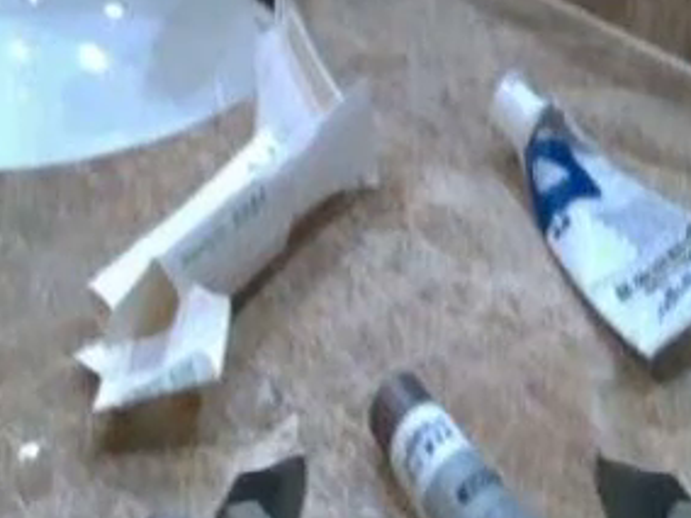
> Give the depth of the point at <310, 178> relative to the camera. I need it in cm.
34.0 centimetres
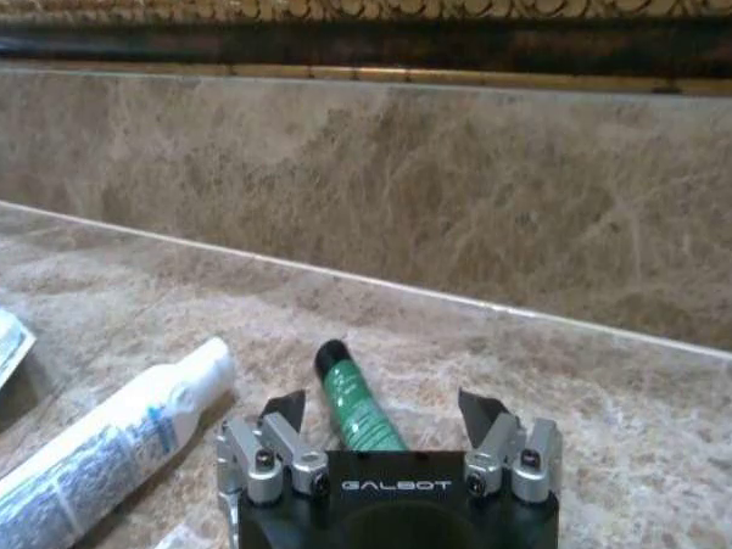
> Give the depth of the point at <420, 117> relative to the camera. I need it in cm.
28.0 centimetres
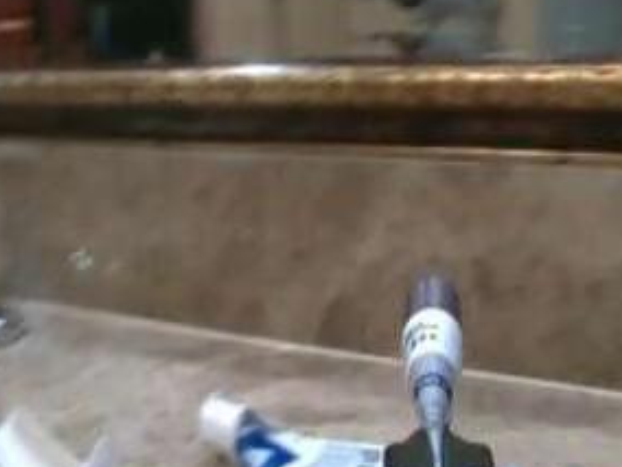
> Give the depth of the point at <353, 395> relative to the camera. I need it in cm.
53.5 centimetres
